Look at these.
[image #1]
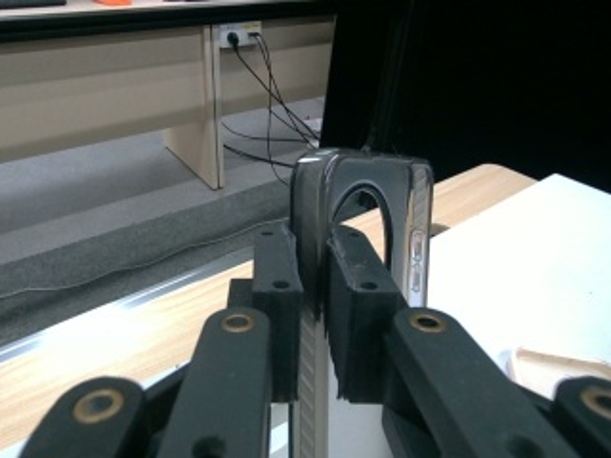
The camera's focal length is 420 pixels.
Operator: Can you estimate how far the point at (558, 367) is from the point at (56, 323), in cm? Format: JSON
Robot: {"value_cm": 124.1}
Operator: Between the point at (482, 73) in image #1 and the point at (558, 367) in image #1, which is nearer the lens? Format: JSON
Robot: {"value": "point at (558, 367) in image #1"}
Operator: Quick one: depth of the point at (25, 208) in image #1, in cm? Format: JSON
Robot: {"value_cm": 159.8}
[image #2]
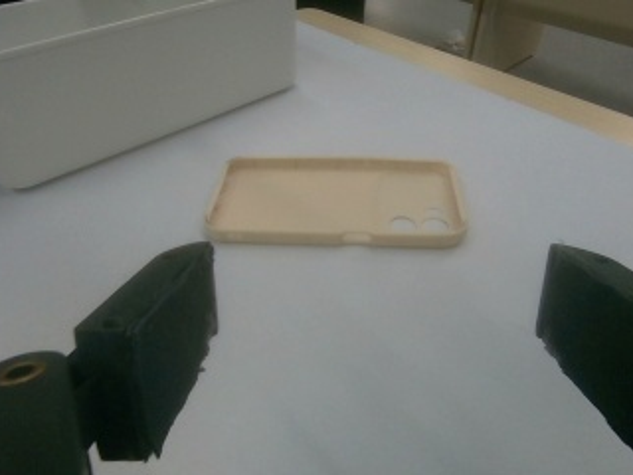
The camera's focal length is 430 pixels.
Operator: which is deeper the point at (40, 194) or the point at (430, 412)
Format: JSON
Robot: {"value": "point at (40, 194)"}
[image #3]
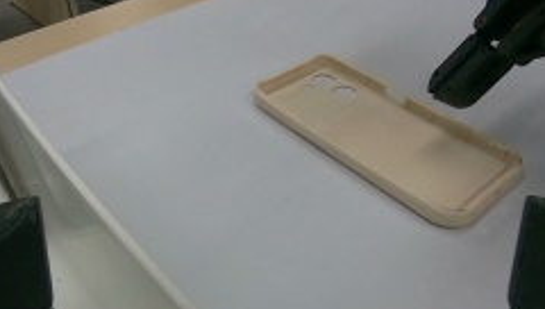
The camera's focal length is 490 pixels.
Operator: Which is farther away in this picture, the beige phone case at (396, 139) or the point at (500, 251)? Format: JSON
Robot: {"value": "beige phone case at (396, 139)"}
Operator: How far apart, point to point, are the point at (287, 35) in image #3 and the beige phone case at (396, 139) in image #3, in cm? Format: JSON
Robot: {"value_cm": 15.8}
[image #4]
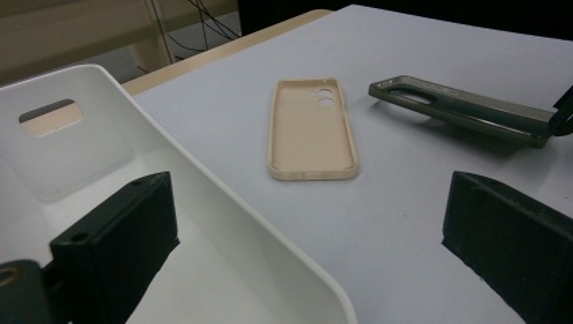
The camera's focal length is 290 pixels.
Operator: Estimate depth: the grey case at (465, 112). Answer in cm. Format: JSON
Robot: {"value_cm": 28.0}
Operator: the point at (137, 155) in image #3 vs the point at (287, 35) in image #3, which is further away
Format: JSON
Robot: {"value": "point at (287, 35) in image #3"}
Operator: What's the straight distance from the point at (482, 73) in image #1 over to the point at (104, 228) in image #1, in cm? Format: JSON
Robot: {"value_cm": 137.4}
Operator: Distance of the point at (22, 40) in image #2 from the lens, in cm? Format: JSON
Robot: {"value_cm": 38.9}
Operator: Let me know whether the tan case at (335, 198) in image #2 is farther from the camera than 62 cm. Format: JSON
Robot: {"value": false}
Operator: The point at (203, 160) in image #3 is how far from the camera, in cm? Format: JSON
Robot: {"value_cm": 30.7}
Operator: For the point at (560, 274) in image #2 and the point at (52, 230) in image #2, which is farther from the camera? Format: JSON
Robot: {"value": "point at (52, 230) in image #2"}
